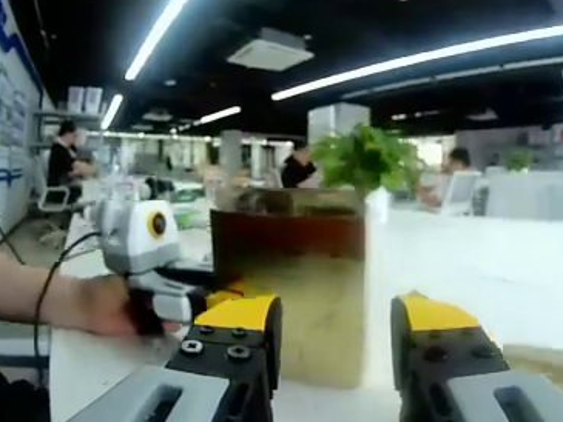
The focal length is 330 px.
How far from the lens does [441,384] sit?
0.06m

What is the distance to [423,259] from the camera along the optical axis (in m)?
0.61

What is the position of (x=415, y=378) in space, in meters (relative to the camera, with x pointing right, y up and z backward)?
(0.031, -0.044, -0.070)

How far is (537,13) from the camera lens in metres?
2.36

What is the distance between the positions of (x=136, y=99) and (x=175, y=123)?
1.00 metres

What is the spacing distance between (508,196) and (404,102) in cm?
442.8

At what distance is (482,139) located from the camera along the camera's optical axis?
4.38m

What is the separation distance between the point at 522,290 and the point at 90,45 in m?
5.33

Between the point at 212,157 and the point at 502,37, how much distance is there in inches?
184.21

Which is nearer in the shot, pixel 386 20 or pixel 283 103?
pixel 386 20

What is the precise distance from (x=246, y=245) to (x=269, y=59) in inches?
172.63

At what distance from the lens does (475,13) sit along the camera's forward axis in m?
2.71

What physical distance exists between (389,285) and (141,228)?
0.37m

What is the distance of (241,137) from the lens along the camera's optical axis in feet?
17.09

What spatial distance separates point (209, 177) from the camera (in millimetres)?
1609

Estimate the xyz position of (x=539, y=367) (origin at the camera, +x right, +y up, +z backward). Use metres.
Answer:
(0.185, -0.134, -0.173)

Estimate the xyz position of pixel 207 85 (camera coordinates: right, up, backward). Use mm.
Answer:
(-1315, 2079, -5215)

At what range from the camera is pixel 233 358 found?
0.256 feet

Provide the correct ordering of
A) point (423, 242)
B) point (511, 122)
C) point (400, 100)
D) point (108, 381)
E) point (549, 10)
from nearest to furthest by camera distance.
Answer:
point (108, 381)
point (423, 242)
point (549, 10)
point (511, 122)
point (400, 100)

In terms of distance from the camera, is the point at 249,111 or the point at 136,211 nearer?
the point at 136,211

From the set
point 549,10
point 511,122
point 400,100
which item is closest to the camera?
point 549,10

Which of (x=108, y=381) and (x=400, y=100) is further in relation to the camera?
(x=400, y=100)

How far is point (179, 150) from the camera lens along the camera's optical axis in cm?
534.5
